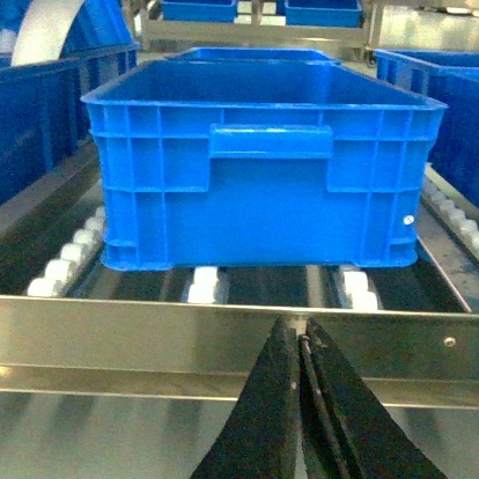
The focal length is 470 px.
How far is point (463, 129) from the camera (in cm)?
66.9
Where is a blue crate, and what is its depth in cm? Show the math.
Pixel: (297, 171)
Edge pixels: (101, 166), (424, 161)
Apparent size = √((424 - 101)² + (166 - 161)²) = 323 px
Actual size ≈ 28.2 cm
Distance from the camera = focal length × actual size / apparent size = 470 × 28.2 / 323 = 41.0 cm
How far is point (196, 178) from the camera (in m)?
0.413
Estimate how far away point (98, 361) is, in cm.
41.3
